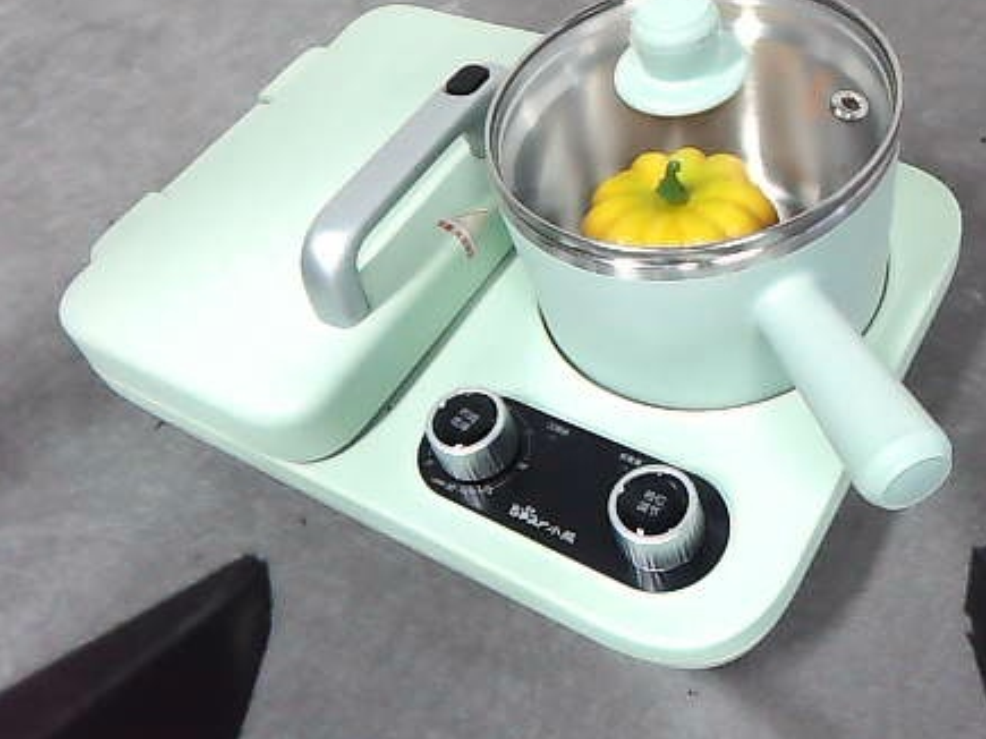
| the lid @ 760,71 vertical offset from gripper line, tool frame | up 2.8 cm |
